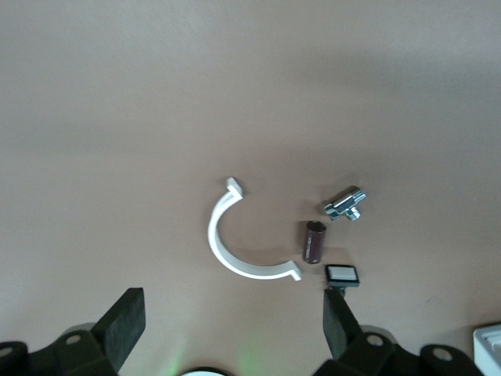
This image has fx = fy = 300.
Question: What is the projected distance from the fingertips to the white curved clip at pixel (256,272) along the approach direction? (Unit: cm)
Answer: 32.0

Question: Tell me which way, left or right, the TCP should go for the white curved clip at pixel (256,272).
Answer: right

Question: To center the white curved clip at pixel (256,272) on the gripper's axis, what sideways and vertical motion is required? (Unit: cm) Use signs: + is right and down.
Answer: 1.5, 9.7

